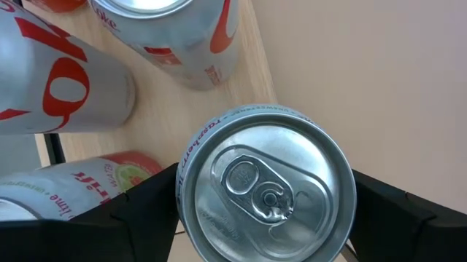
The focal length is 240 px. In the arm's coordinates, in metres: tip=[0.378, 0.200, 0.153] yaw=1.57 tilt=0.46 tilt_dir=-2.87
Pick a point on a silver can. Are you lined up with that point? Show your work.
Silver can: at (266, 193)
Spot straight below the gripper: (257, 174)
Offset right in the picture ≈ 0.004 m
Offset up in the picture ≈ -0.004 m
Picture right, in the arm's axes = (cos(yaw), sin(yaw)) = (cos(1.57), sin(1.57)) = (0.001, 1.000)
Picture up, in the arm's axes = (-sin(yaw), cos(yaw)) = (-1.000, 0.001)
Move = offset right * picture right + offset up * picture up = 0.004 * (0.001, 1.000) + (-0.004) * (-1.000, 0.001) = (0.004, 0.004) m
New position = tip + move = (0.378, 0.200) + (0.004, 0.004) = (0.382, 0.204) m
Length of the move = sqrt(0.004^2 + 0.004^2) = 0.006 m
Lined up (within 0.02 m)? 0.006 < 0.02, so yes
